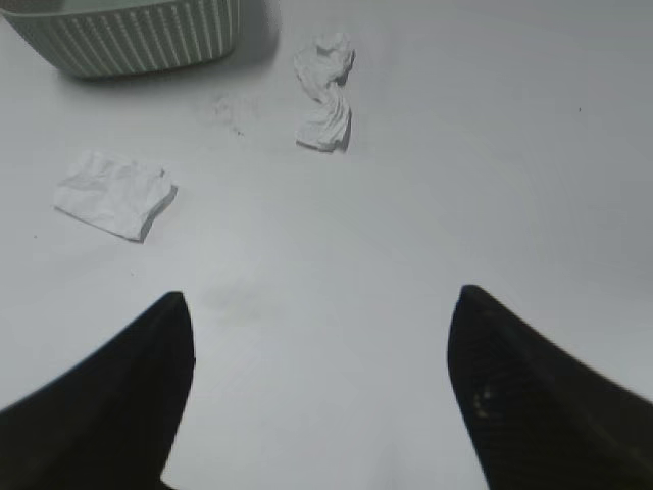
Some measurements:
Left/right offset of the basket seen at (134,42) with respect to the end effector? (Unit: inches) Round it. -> 6 inches to the left.
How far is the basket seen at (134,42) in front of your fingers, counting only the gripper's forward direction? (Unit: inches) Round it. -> 14 inches.
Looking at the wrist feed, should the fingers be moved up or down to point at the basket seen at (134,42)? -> Up.
